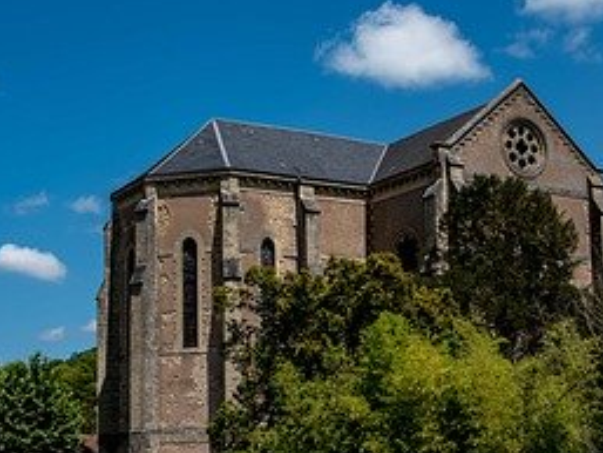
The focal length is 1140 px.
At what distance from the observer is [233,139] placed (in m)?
53.4

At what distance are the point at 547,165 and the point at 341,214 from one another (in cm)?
968

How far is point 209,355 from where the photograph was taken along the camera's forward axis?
4860 centimetres

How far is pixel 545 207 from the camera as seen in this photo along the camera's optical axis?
138 ft

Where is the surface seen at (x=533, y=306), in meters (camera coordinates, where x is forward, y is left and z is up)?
(40.05, -8.08, -2.81)

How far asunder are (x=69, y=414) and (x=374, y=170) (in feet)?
62.6

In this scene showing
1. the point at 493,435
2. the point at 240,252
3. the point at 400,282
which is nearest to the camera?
the point at 493,435

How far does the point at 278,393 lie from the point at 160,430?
11.4m

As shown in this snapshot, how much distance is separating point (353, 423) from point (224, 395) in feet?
52.1

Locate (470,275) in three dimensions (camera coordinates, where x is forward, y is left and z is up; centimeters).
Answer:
(3974, -583, -173)

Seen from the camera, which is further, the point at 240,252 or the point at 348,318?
the point at 240,252

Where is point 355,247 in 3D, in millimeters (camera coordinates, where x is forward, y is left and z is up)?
(53243, -2494, -1008)

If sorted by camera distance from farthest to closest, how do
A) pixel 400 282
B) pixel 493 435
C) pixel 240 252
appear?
pixel 240 252, pixel 400 282, pixel 493 435

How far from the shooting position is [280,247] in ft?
168

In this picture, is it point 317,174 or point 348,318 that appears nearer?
point 348,318

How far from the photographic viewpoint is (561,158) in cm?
5374

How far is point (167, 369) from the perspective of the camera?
48.5 m

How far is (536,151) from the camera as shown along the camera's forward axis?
2091 inches

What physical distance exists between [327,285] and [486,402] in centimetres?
1042

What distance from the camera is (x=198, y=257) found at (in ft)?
164

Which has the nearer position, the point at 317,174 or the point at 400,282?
the point at 400,282

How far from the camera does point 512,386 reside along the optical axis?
28382 millimetres

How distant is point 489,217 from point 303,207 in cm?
1163
